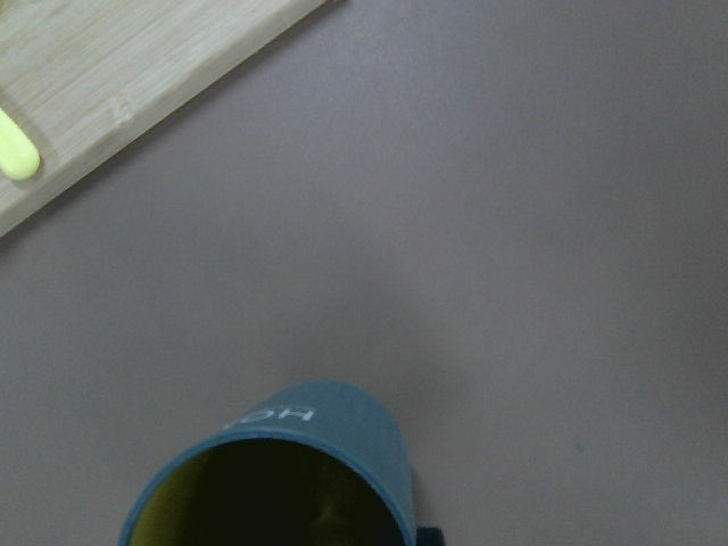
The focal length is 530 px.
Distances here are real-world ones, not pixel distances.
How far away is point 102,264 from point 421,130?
193 millimetres

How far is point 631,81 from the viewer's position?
26.7cm

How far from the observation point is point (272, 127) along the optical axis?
11.52 inches

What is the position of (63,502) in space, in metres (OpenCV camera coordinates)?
(-0.164, 0.126, 0.285)

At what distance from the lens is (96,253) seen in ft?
0.98

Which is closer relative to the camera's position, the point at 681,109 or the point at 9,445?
the point at 681,109

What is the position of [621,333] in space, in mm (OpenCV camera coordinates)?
(124, 30, 254)

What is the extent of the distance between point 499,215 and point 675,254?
0.279ft

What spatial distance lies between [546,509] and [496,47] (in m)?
0.23

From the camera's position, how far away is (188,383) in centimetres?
28.2

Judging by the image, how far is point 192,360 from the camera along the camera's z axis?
28.4 centimetres

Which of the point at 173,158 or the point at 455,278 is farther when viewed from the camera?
the point at 173,158

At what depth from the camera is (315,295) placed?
0.28m

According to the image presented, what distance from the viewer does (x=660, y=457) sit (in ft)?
0.80

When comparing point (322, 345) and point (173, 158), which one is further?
point (173, 158)

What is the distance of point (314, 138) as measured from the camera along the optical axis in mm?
288

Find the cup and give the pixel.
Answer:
(299, 461)

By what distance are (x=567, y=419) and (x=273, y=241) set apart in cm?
17.4
